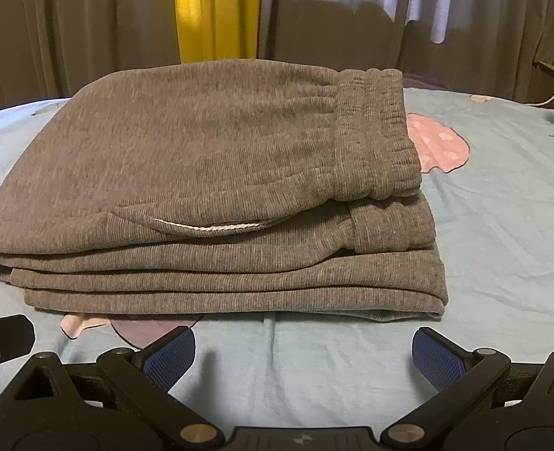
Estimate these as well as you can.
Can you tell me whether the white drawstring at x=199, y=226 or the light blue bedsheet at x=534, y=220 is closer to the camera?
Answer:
white drawstring
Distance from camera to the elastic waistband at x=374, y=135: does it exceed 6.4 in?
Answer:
yes
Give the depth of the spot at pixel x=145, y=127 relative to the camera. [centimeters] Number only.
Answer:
28
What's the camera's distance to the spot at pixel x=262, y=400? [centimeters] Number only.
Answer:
16
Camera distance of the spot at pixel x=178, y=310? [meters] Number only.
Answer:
0.19
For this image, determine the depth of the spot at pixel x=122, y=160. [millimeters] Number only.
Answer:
258
